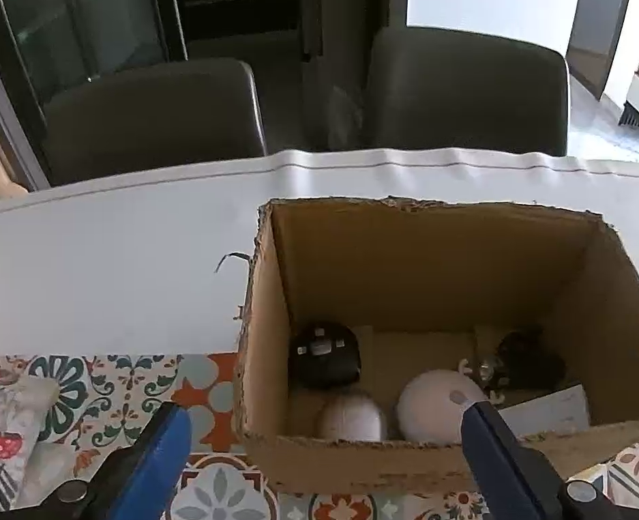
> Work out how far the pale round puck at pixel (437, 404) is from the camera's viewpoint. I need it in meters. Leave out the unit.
0.275
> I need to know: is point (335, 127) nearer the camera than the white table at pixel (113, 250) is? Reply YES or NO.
NO.
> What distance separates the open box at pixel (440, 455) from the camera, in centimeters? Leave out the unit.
16.5
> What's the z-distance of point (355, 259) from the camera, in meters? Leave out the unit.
0.283
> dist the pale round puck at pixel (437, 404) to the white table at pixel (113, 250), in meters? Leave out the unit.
0.385
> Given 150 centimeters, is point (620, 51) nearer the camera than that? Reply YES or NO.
NO.
